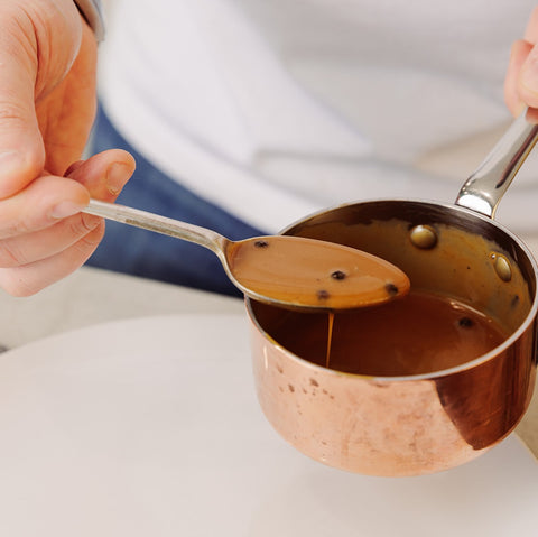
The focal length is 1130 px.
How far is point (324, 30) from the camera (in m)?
0.48
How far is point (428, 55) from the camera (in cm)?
47.6
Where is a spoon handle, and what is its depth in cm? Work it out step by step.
Location: (159, 224)
Endpoints: (89, 204), (225, 244)
Size in the image = √((225 − 89)² + (244 − 204)²) = 142 px
True size ≈ 5.0 cm
Distance = focal length × true size ÷ size in the image = 1130 × 5.0 ÷ 142 = 39.8 cm
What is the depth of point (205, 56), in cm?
51.5
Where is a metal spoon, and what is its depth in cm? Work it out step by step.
Location: (281, 265)
Endpoints: (84, 211), (407, 292)
Size in the image = √((407 − 84)² + (292 − 211)²) = 333 px
True size ≈ 11.5 cm
Distance = focal length × true size ÷ size in the image = 1130 × 11.5 ÷ 333 = 39.0 cm
